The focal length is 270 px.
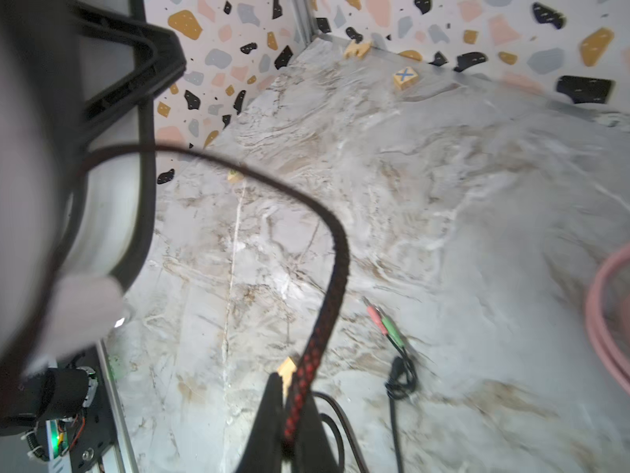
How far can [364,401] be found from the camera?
300mm

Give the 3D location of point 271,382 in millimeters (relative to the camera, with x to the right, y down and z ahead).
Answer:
(-15, 45, 86)

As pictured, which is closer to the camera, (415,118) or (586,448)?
(586,448)

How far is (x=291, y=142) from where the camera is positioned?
0.495 metres

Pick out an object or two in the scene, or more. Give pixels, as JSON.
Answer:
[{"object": "black-and-red braided cable", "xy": [332, 287]}]

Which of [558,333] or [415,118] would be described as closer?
[558,333]

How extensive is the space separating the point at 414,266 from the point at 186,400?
0.346 metres

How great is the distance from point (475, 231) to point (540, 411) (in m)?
0.175

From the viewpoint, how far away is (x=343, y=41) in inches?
22.98

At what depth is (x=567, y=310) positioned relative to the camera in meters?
0.293

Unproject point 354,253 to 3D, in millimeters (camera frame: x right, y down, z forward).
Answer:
(52, 22, 373)

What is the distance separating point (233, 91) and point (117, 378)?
1.934 feet

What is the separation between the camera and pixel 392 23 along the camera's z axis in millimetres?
501

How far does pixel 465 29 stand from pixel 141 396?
2.325ft

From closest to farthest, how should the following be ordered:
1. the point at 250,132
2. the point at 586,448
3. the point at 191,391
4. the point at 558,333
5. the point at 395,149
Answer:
the point at 586,448
the point at 558,333
the point at 191,391
the point at 395,149
the point at 250,132

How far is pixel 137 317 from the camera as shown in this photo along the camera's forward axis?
42.4 cm

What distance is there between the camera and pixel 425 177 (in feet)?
1.290

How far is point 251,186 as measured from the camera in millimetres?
478
